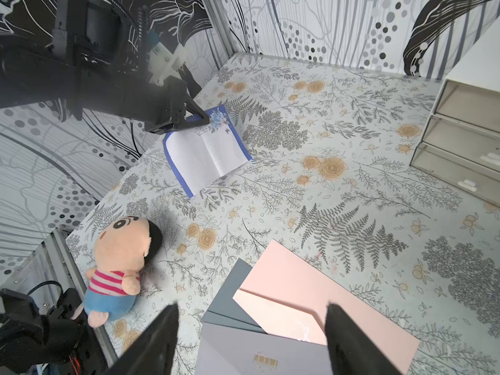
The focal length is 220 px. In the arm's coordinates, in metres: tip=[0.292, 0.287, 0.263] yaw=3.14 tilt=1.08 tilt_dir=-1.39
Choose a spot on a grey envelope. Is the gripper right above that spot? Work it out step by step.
Grey envelope: at (240, 357)
Spot straight below the gripper: (312, 338)
Offset right in the image ≈ -0.102 m
Offset up in the image ≈ -0.021 m
Image right, in the arm's axes = (cos(yaw), sin(yaw)) = (cos(3.14), sin(3.14)) = (-1.000, 0.002)
Image up, in the arm's axes = (-sin(yaw), cos(yaw)) = (-0.002, -1.000)
Move = offset right × image right + offset up × image up = -0.102 × (-1.000, 0.002) + (-0.021) × (-0.002, -1.000) = (0.102, 0.021) m
Target = tip + move = (0.292, 0.287) + (0.102, 0.021) = (0.394, 0.308) m
Length of the move = √(0.102² + 0.021²) = 0.104 m
Lined up (within 0.02 m)? 0.104 ≥ 0.02, so no
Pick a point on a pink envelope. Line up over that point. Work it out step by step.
Pink envelope: at (285, 294)
Spot straight below the gripper: (312, 338)
Offset right in the image ≈ -0.031 m
Offset up in the image ≈ 0.052 m
Image right, in the arm's axes = (cos(yaw), sin(yaw)) = (cos(3.14), sin(3.14)) = (-1.000, 0.002)
Image up, in the arm's axes = (-sin(yaw), cos(yaw)) = (-0.002, -1.000)
Move = offset right × image right + offset up × image up = -0.031 × (-1.000, 0.002) + 0.052 × (-0.002, -1.000) = (0.031, -0.052) m
Target = tip + move = (0.292, 0.287) + (0.031, -0.052) = (0.323, 0.235) m
Length of the move = √(0.031² + (-0.052)²) = 0.061 m
Lined up already (within 0.02 m)? 0.061 ≥ 0.02, so no
